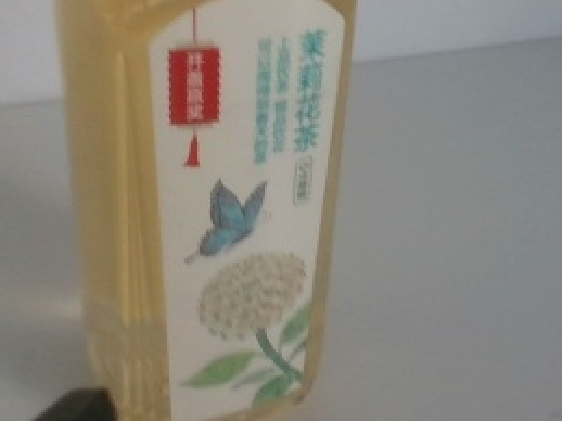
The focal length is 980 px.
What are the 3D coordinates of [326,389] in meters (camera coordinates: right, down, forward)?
(0.014, 0.055, 0.301)

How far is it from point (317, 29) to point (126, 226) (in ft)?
0.214

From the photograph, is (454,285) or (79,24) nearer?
(79,24)

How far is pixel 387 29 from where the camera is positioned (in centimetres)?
46.4

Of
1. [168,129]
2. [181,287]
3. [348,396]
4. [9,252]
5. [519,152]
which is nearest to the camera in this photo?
[168,129]

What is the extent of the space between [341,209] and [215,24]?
0.615ft

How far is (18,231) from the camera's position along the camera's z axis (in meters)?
0.355

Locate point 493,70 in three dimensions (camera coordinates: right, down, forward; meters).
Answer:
(0.105, -0.070, 0.479)

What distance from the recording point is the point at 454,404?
0.299 meters

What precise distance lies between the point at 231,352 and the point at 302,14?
0.097m

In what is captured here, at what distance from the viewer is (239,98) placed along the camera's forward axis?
21.3 centimetres

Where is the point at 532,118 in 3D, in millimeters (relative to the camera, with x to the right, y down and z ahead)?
(117, -43, 447)

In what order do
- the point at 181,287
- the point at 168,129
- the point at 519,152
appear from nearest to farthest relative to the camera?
the point at 168,129
the point at 181,287
the point at 519,152

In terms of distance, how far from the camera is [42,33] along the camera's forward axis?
407mm

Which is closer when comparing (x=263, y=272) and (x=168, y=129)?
(x=168, y=129)

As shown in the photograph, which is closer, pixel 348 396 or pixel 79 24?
pixel 79 24

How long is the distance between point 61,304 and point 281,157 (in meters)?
0.128

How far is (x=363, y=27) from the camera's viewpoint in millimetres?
459

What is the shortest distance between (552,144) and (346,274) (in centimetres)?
13.7

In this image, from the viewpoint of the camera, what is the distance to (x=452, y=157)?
0.417 meters

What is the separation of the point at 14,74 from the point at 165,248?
20.8 cm

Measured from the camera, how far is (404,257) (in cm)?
35.9

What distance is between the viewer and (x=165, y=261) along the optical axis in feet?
0.777
